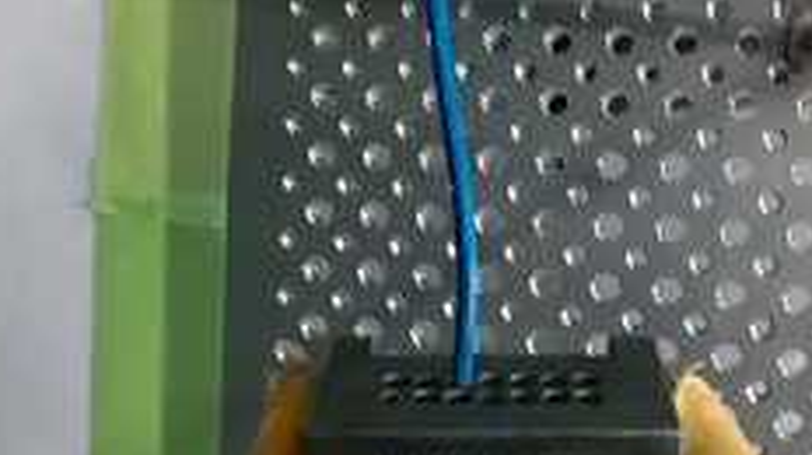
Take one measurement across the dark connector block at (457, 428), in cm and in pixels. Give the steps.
Physical size ≈ 4.1 cm
Edge pixels: (306, 428), (677, 428)
Size in pixels = 677 − 306 = 371 px
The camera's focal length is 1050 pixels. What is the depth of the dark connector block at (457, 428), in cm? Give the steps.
Distance from the camera = focal length × physical size ÷ size in pixels = 1050 × 4.1 ÷ 371 = 11.6 cm
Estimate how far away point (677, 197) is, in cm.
33.7
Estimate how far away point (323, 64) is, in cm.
36.1
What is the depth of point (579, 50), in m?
0.342
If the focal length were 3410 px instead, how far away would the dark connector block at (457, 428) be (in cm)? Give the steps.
Distance from the camera = focal length × physical size ÷ size in pixels = 3410 × 4.1 ÷ 371 = 37.7 cm
